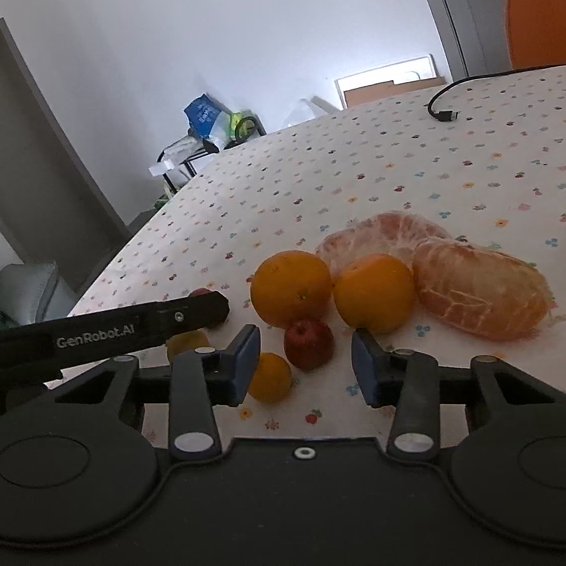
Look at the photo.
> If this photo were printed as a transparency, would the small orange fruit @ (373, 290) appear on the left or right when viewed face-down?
left
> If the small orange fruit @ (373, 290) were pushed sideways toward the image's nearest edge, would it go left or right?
right
